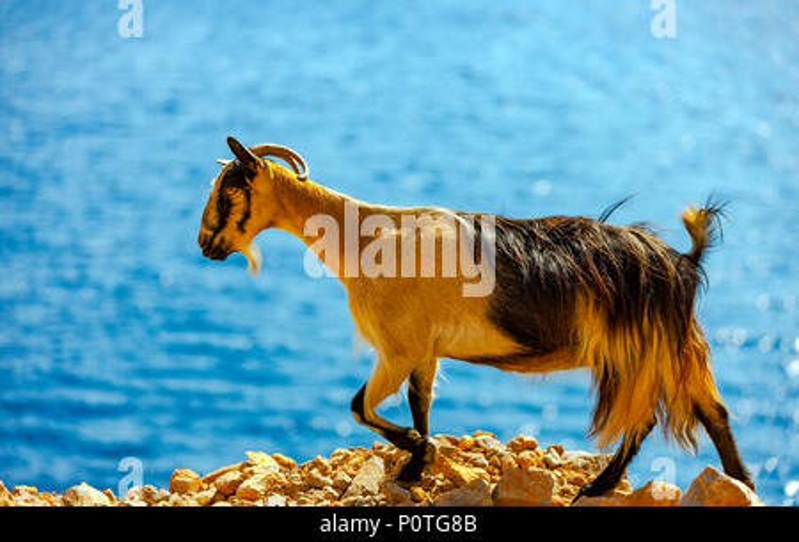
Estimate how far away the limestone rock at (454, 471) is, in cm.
496.5
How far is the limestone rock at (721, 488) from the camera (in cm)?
419.5
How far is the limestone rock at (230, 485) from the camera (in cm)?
510.5
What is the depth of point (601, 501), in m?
4.426
